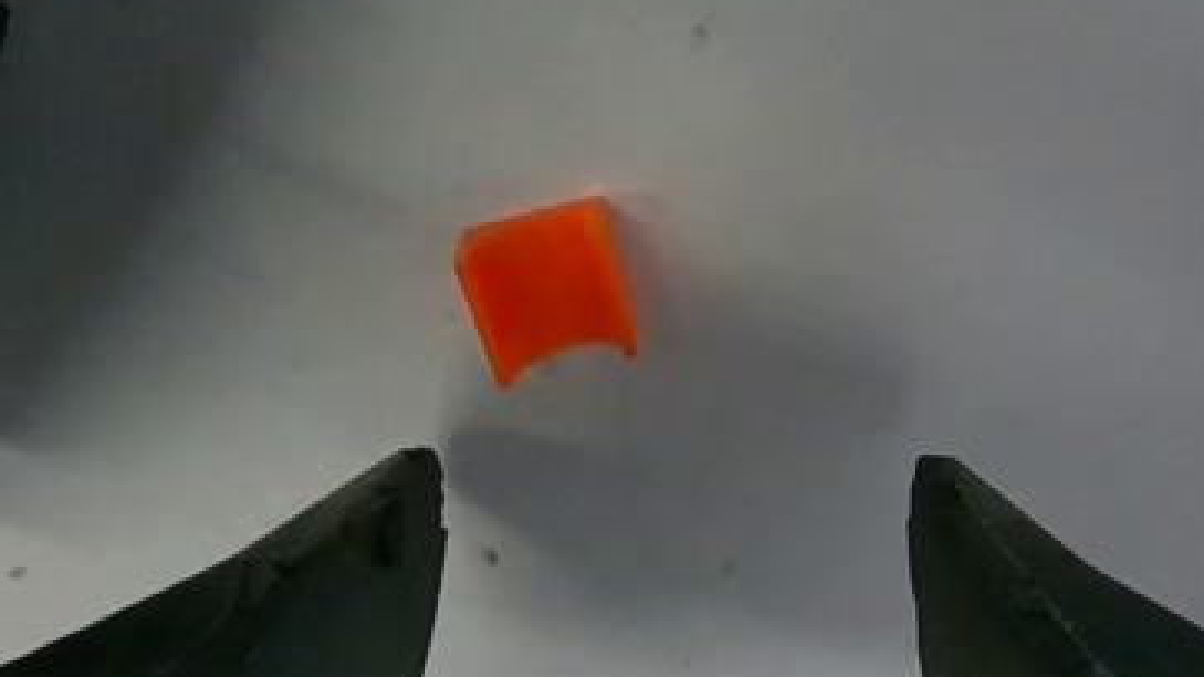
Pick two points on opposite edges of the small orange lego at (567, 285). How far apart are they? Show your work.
Physical size ≈ 1.7 cm
Edges: (472, 310), (623, 272)
Apparent size = √((623 - 472)² + (310 - 272)²) = 156 px
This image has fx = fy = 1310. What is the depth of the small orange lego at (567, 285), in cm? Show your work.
Depth = focal length · physical size / apparent size = 1310 · 1.7 / 156 = 14.3 cm
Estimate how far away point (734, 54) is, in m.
0.14
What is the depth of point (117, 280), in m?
0.14
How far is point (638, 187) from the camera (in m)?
0.14
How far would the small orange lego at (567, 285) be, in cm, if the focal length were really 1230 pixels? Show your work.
Depth = focal length · physical size / apparent size = 1230 · 1.7 / 156 = 13.4 cm
